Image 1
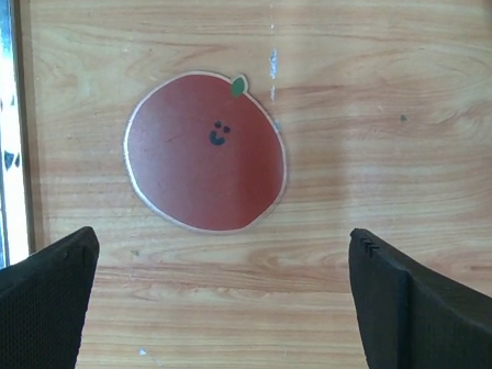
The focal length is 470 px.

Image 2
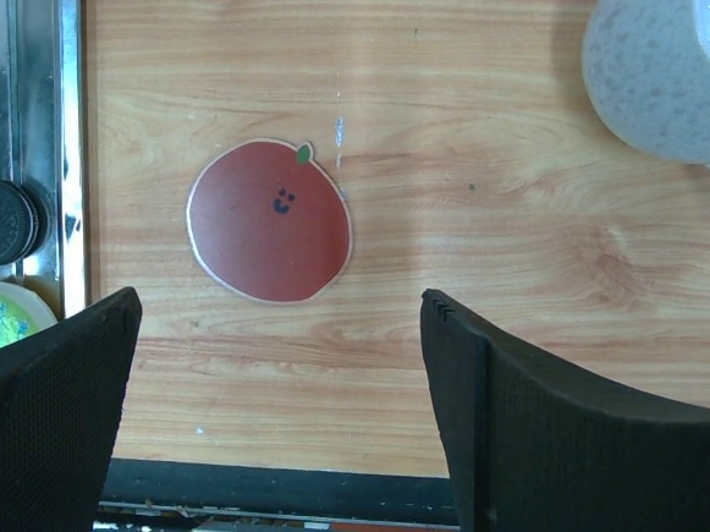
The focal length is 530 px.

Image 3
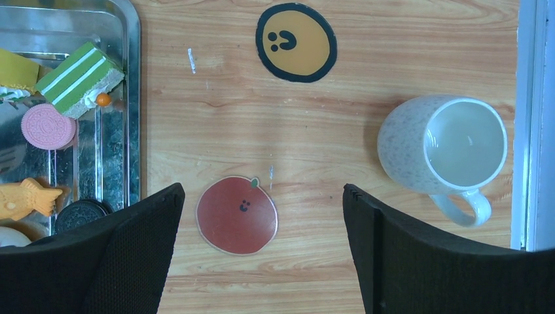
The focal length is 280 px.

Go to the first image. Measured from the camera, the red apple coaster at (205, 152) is 25.0 centimeters away.
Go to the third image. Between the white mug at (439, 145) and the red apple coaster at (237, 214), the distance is 23.0 centimeters.
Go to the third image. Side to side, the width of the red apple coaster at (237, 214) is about 8.1 centimeters.
